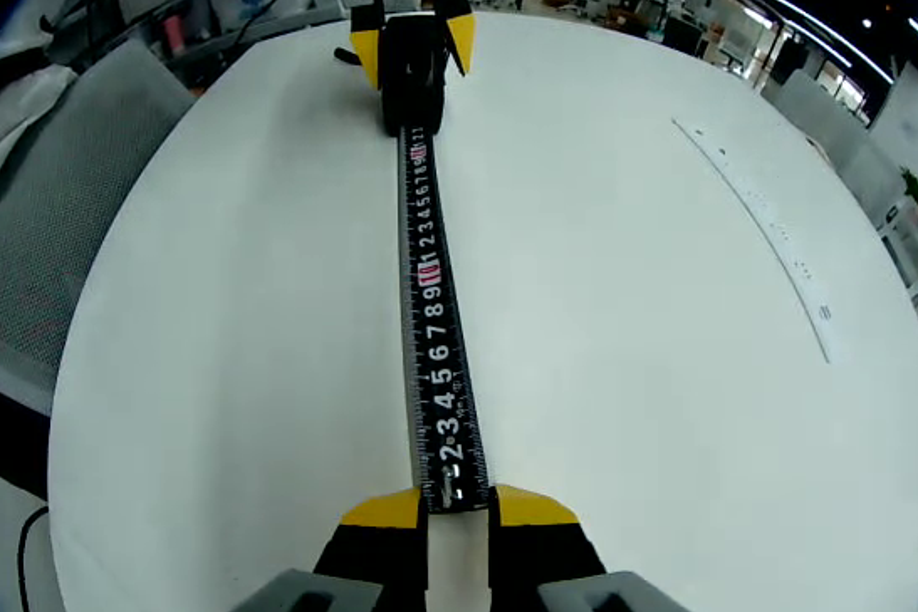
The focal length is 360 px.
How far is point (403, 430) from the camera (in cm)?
14.0
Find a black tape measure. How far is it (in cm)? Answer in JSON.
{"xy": [453, 483], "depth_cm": 11.3}
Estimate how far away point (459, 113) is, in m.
0.257
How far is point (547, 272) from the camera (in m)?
0.182
